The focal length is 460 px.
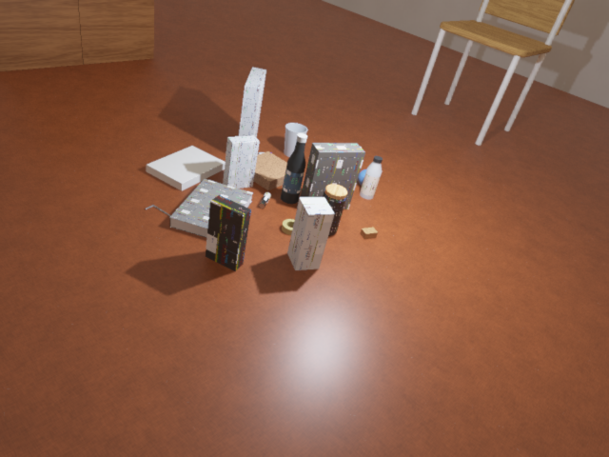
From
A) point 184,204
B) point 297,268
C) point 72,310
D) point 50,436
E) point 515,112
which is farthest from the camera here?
point 515,112

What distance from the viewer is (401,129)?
88.47 inches

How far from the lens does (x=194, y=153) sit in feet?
5.281

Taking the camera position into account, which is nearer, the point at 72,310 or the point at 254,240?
the point at 72,310

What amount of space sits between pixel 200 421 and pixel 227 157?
84.3 cm

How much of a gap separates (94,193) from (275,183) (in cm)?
55.9

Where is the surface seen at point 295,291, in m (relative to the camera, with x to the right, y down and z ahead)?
(-0.023, 0.162, 1.189)

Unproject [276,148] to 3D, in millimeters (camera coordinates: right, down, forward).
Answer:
(-111, -317, 1830)

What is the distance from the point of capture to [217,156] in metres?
1.682

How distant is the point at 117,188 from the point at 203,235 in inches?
13.18

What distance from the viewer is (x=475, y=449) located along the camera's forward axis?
36.31 inches

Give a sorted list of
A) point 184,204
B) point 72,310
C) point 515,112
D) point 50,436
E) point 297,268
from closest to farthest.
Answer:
point 50,436
point 72,310
point 297,268
point 184,204
point 515,112

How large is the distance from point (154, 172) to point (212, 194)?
22.5 centimetres

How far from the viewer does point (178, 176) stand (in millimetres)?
1471

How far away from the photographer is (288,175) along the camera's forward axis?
1.465m

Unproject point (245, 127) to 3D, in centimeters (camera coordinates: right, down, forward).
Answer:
(-20.4, -35.3, 161.9)

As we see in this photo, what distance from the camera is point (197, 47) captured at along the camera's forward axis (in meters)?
2.682

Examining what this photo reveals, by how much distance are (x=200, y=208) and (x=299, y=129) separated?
0.619m

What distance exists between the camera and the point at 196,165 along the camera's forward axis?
61.01 inches

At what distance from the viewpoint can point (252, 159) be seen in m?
1.493

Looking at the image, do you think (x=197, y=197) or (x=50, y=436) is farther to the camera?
(x=197, y=197)

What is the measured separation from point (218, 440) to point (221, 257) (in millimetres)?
482
